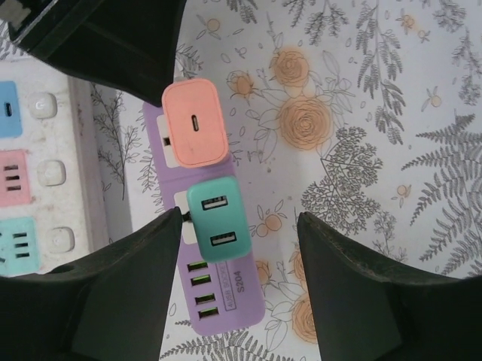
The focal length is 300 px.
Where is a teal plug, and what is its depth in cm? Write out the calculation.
Location: (215, 199)
Edges: (210, 181), (228, 260)
Span in the image = √((228 - 210)² + (260 - 181)²) = 81 px
Physical span ≈ 4.0 cm
Depth = focal length × physical span / span in the image = 300 × 4.0 / 81 = 14.8 cm
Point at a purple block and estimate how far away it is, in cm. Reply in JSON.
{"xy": [235, 286], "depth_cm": 18.9}
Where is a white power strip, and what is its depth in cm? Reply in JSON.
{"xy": [53, 213], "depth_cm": 18.2}
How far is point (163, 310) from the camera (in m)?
0.119
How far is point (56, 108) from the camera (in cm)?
18.1
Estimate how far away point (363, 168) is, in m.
0.224
